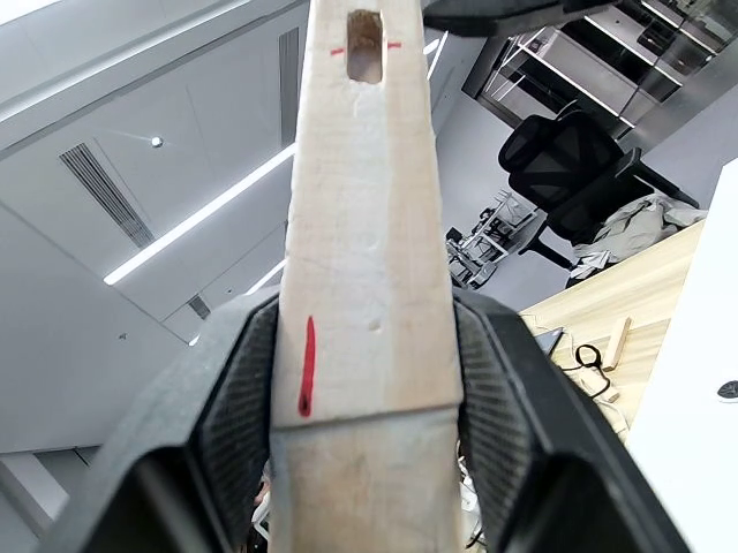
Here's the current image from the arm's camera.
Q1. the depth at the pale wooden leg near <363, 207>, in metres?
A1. 0.084 metres.

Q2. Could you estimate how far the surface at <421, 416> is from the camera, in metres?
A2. 0.070 metres.

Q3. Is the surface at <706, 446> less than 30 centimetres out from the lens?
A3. No.

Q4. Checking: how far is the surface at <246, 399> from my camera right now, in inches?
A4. 2.6 inches.

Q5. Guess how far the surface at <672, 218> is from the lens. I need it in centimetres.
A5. 131.6 centimetres.

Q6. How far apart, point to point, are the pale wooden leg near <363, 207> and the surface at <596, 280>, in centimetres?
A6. 109.2 centimetres.

